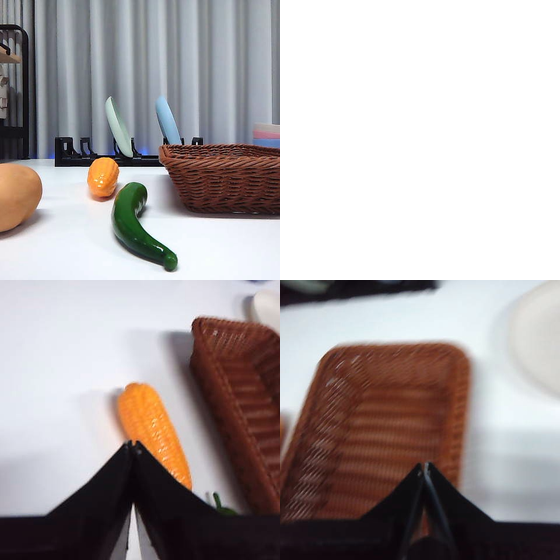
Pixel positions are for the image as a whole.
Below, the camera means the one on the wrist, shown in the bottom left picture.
How far in front of the end effector tip, along its axis, is the corn at pixel (154,431) (inches)?

~7.2 inches

right of the claw: the corn at pixel (154,431)? Answer yes or no.

yes

